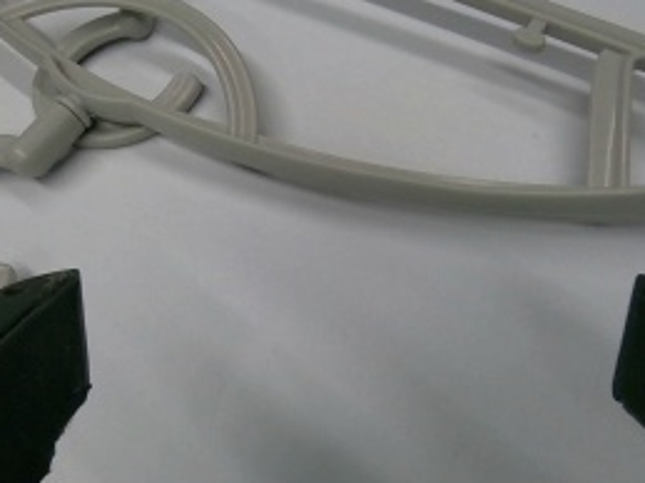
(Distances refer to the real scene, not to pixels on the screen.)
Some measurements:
distance the spot at <344, 36> and the spot at <559, 414>
Tell me briefly.

Close to 5.8 inches.

Is the spot at <344, 36> further away from the camera than the spot at <163, 175>? (Y/N)

Y.

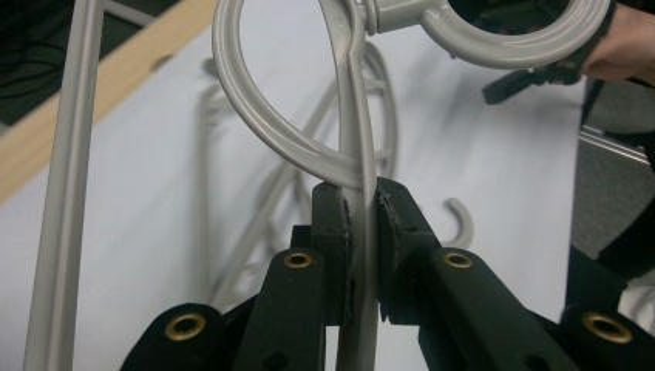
distance the spot at <79, 33> and the spot at <10, 161>
Tell me briefly.

Close to 13.0 inches.

Is the spot at <210, 74> further away from the camera than the spot at <79, 33>? (Y/N)

Y.

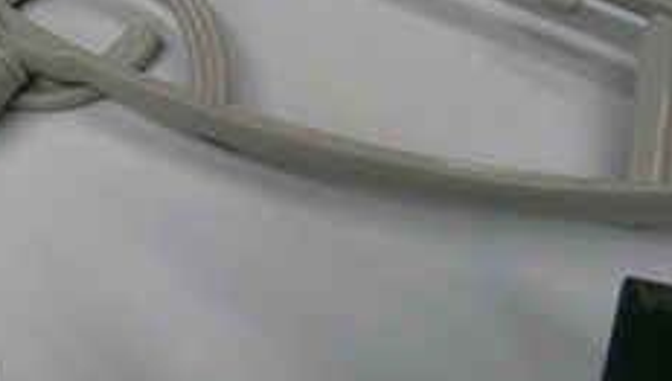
distance the spot at <283, 318> and the spot at <97, 205>
Tell me briefly.

Close to 2.3 inches.

Is the spot at <16, 1> further away from the camera than the spot at <97, 205>? (Y/N)

Y.

